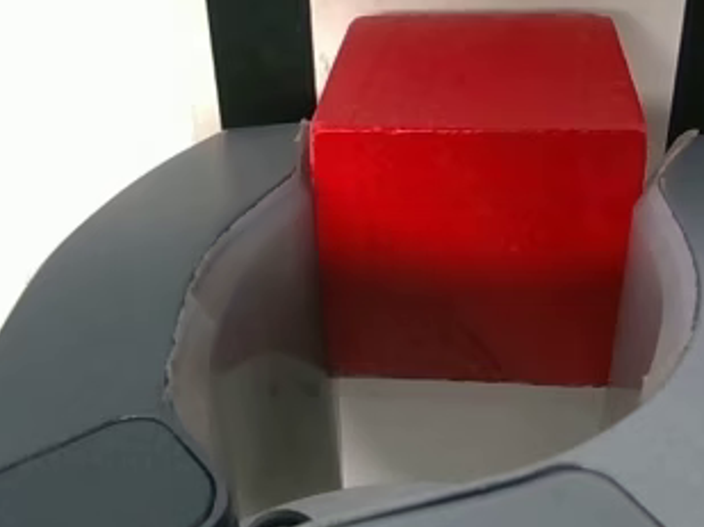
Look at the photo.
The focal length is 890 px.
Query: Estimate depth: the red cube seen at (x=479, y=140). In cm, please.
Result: Roughly 11 centimetres from the viewpoint.
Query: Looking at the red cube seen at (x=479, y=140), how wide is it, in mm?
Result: 39 millimetres
